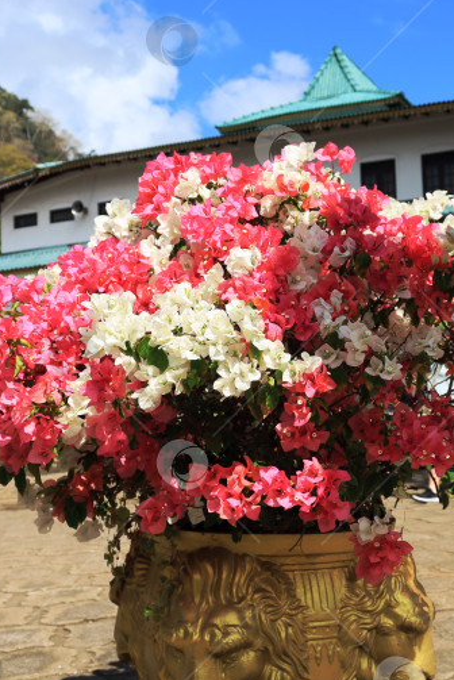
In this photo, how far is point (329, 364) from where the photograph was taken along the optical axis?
2032 millimetres

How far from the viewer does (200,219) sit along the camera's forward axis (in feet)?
7.58

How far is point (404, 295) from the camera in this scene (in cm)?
215

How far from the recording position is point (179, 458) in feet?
7.09

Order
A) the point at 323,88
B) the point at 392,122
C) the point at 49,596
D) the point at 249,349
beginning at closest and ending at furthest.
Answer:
the point at 249,349
the point at 49,596
the point at 392,122
the point at 323,88

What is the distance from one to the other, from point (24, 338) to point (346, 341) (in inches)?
35.2

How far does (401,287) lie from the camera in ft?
7.10

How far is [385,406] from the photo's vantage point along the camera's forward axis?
83.3 inches

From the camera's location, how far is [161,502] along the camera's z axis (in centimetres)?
208

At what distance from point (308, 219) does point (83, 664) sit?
2628 millimetres

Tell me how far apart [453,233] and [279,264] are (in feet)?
1.51

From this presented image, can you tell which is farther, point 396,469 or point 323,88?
point 323,88

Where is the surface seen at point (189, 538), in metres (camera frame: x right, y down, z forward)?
(-0.10, 0.55, 2.30)

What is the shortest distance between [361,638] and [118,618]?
0.87 m

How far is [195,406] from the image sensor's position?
212cm

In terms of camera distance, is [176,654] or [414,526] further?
[414,526]

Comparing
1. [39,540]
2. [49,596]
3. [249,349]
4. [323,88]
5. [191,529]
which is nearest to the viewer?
[249,349]

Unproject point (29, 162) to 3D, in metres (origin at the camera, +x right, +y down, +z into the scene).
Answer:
(-14.79, -13.22, 64.05)

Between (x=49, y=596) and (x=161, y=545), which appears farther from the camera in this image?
(x=49, y=596)

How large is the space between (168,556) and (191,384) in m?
0.71

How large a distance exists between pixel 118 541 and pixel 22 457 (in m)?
0.45

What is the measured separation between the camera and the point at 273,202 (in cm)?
242

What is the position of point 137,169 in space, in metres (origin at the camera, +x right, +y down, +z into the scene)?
(-2.35, -4.45, 22.29)
